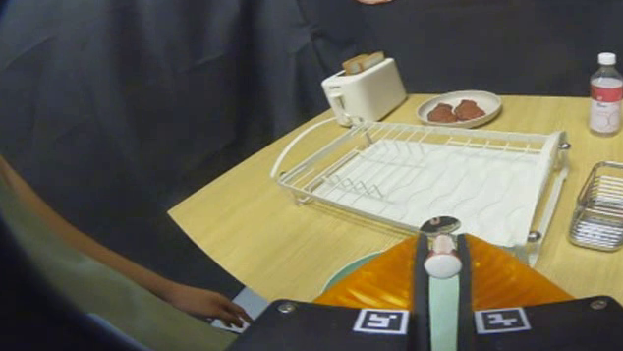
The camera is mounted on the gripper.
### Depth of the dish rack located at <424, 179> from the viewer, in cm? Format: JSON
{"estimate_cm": 53.1}

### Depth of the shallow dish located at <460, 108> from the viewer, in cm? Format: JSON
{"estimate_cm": 69.9}

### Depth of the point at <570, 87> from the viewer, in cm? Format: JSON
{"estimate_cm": 63.1}

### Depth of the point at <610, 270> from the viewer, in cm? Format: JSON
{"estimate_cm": 23.1}

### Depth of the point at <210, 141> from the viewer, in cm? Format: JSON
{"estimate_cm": 120.2}

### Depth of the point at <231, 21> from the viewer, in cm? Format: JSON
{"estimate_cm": 106.1}

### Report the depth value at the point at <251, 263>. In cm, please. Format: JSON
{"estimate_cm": 52.6}

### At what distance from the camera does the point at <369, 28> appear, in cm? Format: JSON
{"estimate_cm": 106.3}

